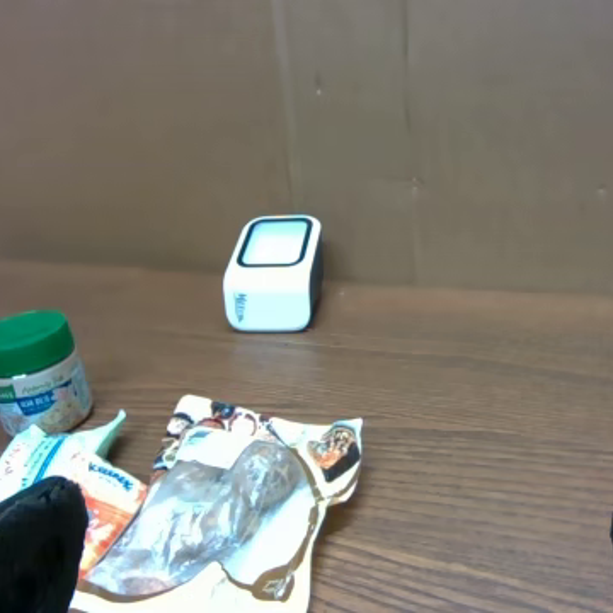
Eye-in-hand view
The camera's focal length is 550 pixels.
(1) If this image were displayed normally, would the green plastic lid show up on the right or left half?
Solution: left
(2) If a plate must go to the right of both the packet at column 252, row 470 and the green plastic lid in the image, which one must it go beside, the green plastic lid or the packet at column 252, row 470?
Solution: the packet
